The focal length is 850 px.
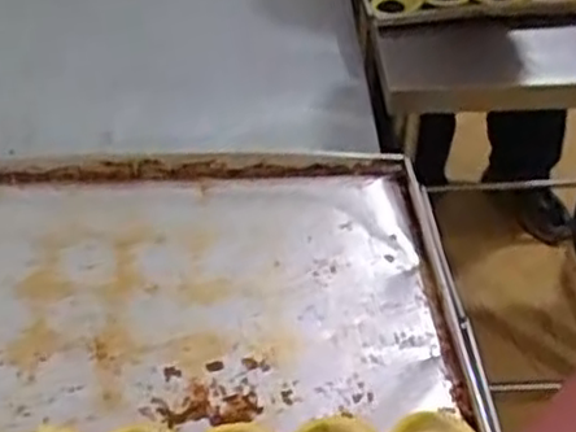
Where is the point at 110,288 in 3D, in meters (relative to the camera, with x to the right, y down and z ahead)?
(-0.169, 0.069, 0.808)

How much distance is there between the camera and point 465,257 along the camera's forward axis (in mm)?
1846

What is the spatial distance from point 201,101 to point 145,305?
2.473 ft

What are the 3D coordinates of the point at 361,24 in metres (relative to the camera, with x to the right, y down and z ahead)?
(0.108, -0.284, 1.245)

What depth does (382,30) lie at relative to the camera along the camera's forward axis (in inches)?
45.56

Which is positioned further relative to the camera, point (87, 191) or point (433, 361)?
point (87, 191)

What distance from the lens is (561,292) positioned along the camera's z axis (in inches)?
72.59

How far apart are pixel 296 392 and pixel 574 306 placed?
125.9 centimetres

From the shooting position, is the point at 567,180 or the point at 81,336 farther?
the point at 567,180

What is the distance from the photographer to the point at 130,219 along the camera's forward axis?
0.866 m

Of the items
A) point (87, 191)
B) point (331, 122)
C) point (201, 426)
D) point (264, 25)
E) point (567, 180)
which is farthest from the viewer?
point (567, 180)

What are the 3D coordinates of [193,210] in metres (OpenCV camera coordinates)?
(-0.099, -0.006, 0.884)

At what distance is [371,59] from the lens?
1151 mm

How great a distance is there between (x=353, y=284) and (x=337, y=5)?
0.945 meters

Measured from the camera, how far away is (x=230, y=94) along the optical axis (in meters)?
1.510

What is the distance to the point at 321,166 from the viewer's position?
0.928 m

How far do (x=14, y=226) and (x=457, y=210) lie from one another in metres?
1.261

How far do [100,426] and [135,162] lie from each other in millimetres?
313

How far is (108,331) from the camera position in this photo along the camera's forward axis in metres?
0.771

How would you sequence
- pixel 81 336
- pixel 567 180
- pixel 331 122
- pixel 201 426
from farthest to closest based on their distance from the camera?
1. pixel 567 180
2. pixel 331 122
3. pixel 81 336
4. pixel 201 426

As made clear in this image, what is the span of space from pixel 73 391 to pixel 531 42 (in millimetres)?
740

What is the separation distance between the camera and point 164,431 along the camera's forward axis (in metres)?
0.677

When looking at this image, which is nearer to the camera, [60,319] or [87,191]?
[60,319]
